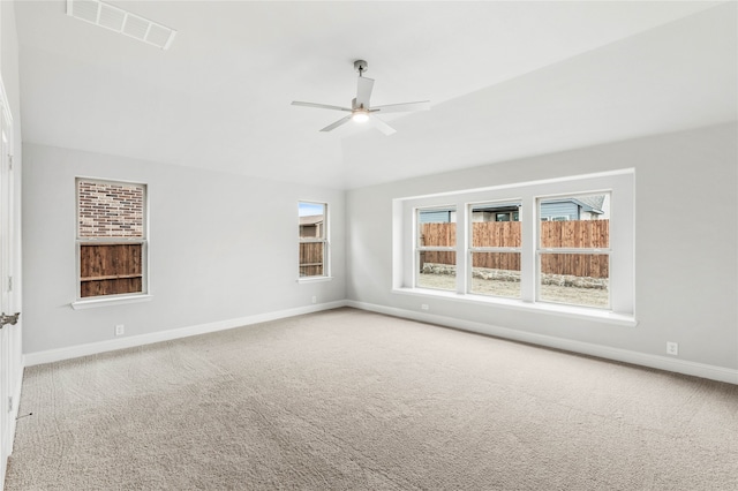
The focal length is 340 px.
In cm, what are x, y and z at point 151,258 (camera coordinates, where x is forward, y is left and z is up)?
(453, 285, -17)

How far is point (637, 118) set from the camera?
3459mm

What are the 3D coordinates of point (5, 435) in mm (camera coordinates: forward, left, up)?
(2002, 2111, -1101)

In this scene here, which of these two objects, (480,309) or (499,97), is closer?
(499,97)

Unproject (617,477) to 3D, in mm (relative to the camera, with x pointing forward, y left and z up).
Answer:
(1980, -1427, -1334)

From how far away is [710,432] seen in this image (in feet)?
8.00

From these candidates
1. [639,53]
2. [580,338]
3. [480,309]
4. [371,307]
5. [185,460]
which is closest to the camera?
[185,460]

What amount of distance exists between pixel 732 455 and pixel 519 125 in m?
3.34

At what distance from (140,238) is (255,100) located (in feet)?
7.87

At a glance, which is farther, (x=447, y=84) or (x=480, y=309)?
(x=480, y=309)

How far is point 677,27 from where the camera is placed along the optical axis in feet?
8.38

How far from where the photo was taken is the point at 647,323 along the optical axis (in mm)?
3686

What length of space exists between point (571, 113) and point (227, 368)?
4.54m

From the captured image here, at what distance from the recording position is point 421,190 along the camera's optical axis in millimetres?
5809

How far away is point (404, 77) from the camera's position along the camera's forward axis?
335 centimetres

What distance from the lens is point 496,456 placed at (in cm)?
218

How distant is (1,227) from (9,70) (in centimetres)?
121

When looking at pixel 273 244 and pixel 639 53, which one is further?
pixel 273 244

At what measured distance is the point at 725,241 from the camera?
10.6ft

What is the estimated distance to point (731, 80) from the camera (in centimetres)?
285

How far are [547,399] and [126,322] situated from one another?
4801 millimetres

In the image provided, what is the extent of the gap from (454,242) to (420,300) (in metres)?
1.14

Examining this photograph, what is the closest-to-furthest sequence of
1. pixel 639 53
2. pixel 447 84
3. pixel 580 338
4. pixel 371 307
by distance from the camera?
pixel 639 53, pixel 447 84, pixel 580 338, pixel 371 307
